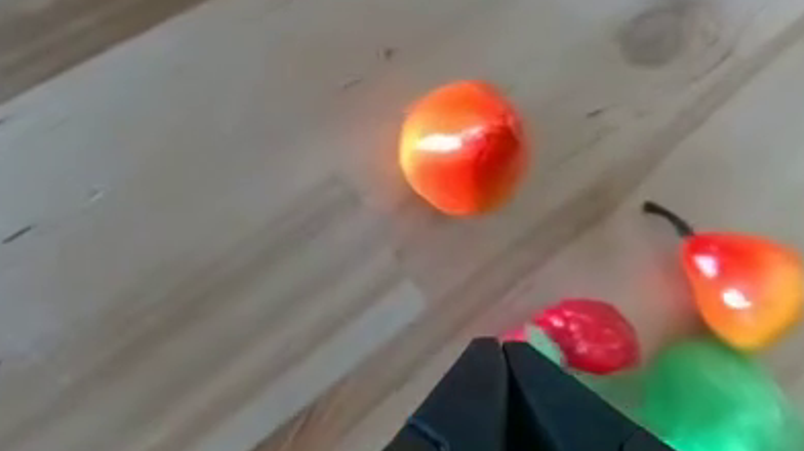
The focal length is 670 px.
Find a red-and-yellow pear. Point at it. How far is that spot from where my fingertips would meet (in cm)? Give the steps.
Where the fingertips would meet: pixel (494, 374), depth ≈ 11.0 cm
Red-and-yellow pear: pixel (743, 285), depth ≈ 17.4 cm
Forward = object depth - fingertip depth = 17.4 - 11.0 = 6.4 cm
Right of the fingertips ≈ 7.2 cm
Down from the fingertips ≈ -1.2 cm
Straight-line distance = √(forward² + right² + down²) = √(6.4² + 7.2² + (-1.2)²) = 9.7 cm
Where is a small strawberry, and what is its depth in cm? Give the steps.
Location: (587, 335)
Edges: (507, 337), (634, 337)
Span in pixels = 634 - 507 = 127 px
Real span ≈ 3.0 cm
Distance from the camera = focal length · real span / span in pixels = 670 · 3.0 / 127 = 15.8 cm
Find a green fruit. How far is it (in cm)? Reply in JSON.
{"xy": [720, 411], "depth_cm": 17.2}
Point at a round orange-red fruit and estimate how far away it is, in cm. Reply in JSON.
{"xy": [458, 144], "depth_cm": 14.4}
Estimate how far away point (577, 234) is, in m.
0.181
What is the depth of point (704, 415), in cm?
17.2
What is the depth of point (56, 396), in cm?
12.9
